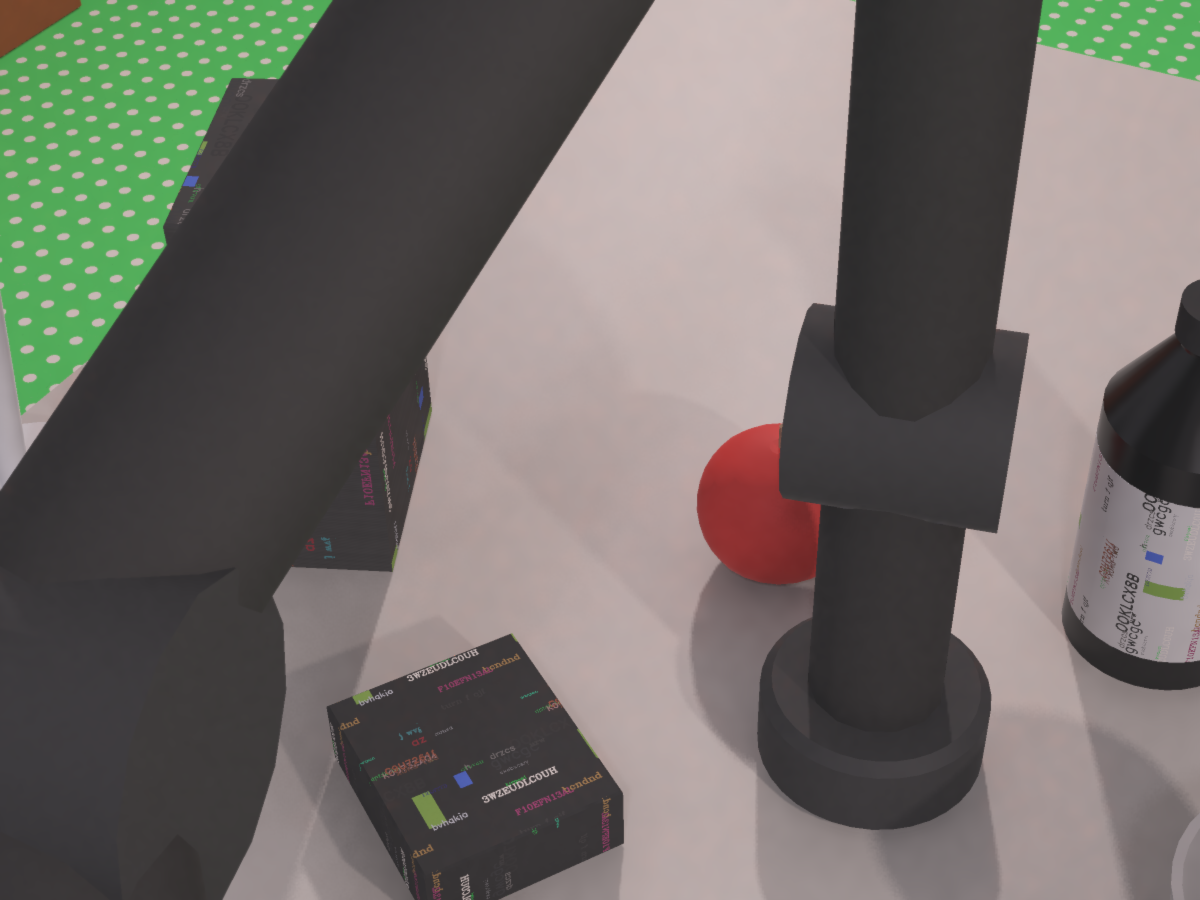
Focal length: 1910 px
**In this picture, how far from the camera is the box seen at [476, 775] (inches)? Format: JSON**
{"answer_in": 25.2}

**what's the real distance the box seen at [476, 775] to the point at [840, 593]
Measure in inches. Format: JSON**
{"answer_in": 5.4}

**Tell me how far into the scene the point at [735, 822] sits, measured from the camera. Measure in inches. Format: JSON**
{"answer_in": 25.9}

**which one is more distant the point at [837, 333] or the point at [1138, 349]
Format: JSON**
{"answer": "point at [1138, 349]"}

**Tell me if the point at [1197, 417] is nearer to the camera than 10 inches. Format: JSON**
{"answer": false}

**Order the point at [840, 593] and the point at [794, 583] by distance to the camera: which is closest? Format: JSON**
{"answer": "point at [840, 593]"}

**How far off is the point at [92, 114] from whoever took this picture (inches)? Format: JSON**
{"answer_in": 101.6}

